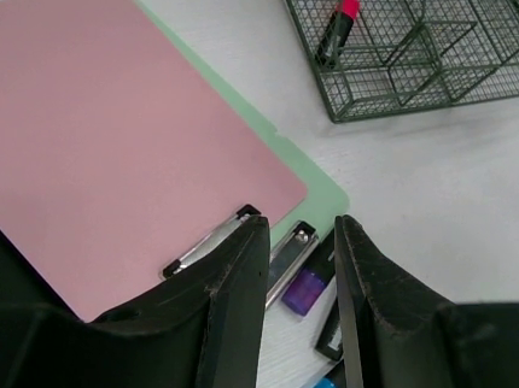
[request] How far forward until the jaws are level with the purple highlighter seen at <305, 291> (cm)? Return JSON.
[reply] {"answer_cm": 9.4}
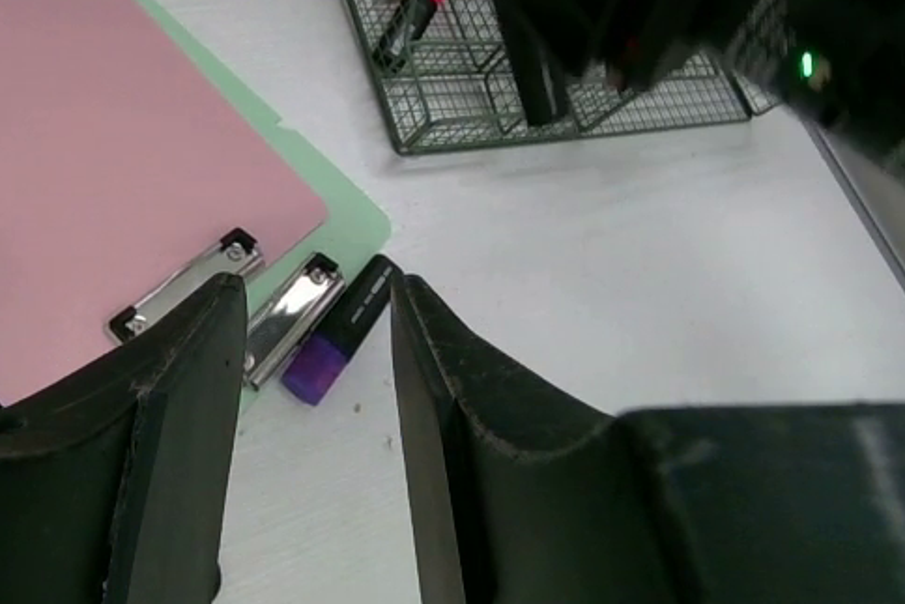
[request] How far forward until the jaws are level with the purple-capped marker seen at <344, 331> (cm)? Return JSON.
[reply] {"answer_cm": 13.0}
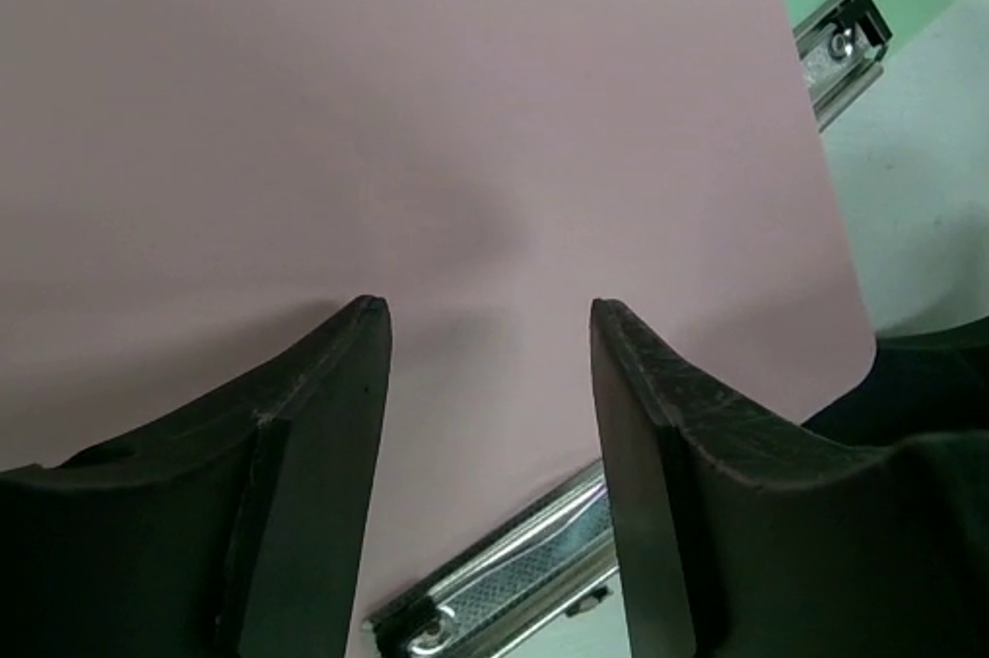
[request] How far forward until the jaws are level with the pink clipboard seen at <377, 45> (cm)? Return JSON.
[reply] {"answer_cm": 4.6}
